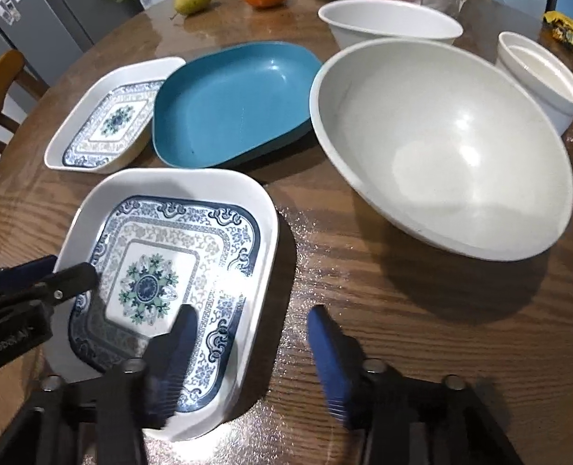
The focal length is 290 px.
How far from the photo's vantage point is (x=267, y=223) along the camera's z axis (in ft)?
0.491

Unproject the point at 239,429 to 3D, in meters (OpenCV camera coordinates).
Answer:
(-0.020, 0.097, 0.115)

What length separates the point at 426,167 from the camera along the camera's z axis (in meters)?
0.153

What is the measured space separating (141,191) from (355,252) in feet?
0.474

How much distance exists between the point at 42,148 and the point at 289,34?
33.3 cm

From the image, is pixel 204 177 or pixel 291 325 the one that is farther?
pixel 204 177

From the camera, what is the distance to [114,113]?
0.775ft

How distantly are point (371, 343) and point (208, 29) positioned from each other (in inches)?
15.22

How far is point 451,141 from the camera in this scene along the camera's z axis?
6.08 inches

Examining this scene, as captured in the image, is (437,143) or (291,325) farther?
(437,143)

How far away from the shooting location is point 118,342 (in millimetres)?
137

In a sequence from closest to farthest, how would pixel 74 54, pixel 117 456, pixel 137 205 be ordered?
pixel 117 456 → pixel 137 205 → pixel 74 54

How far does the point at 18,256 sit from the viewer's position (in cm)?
18.5

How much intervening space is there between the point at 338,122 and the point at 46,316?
0.167 metres

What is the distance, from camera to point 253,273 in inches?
5.72

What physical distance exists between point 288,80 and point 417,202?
0.138 m

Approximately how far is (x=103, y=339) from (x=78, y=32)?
1.267 metres

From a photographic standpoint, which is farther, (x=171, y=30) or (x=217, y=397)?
(x=171, y=30)

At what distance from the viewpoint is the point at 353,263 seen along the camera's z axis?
14.4cm

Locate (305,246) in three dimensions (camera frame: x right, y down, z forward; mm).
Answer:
(10, 7, 152)

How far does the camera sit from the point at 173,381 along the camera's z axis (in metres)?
0.076

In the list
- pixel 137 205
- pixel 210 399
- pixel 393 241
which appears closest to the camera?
pixel 210 399

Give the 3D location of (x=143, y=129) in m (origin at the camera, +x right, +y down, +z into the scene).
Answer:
(-0.107, -0.080, 0.189)
